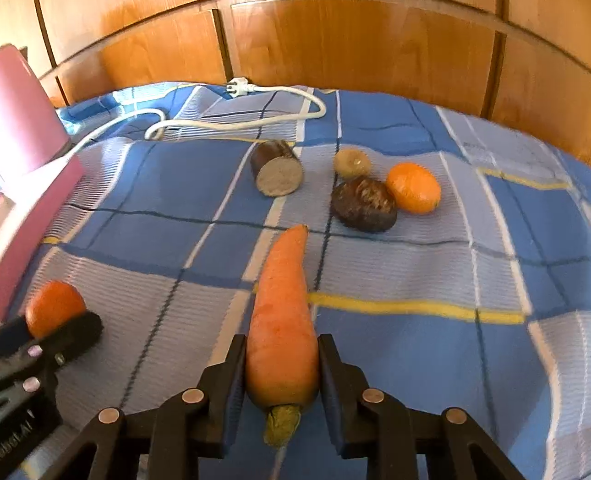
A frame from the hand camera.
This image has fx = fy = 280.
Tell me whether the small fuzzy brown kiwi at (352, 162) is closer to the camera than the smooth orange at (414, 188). no
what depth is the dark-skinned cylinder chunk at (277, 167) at About 18.3 cm.
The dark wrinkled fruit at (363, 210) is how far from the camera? 16.0 cm.
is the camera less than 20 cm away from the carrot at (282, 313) yes
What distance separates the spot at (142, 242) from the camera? I'd estimate 17.4 cm.
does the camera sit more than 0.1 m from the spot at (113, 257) yes
